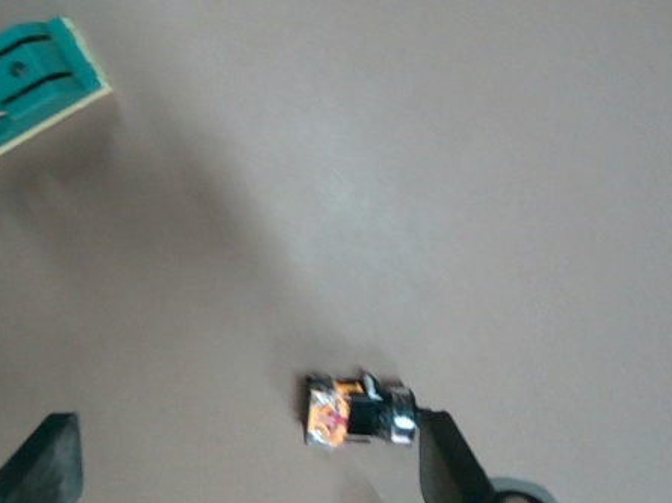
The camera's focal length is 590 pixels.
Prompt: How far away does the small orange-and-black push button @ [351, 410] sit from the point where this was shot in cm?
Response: ~34.7 centimetres

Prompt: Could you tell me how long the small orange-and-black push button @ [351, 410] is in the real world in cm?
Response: ~6.7 centimetres

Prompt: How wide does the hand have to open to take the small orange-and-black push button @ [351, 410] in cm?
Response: ~3.6 centimetres

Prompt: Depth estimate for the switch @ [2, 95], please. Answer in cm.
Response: ~29.7 centimetres

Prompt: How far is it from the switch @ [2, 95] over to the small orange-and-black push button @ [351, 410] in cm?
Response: ~26.0 centimetres

